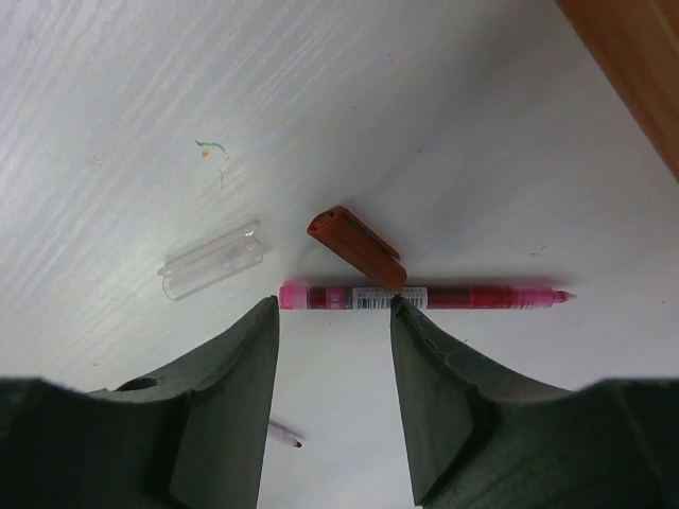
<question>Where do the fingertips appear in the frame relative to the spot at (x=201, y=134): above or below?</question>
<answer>Below.</answer>
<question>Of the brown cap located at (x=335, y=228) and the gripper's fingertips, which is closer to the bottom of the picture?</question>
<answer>The gripper's fingertips.</answer>
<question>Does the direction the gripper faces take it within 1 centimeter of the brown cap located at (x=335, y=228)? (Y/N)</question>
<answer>N.</answer>
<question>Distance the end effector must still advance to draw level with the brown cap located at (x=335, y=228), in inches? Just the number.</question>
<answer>0.6</answer>
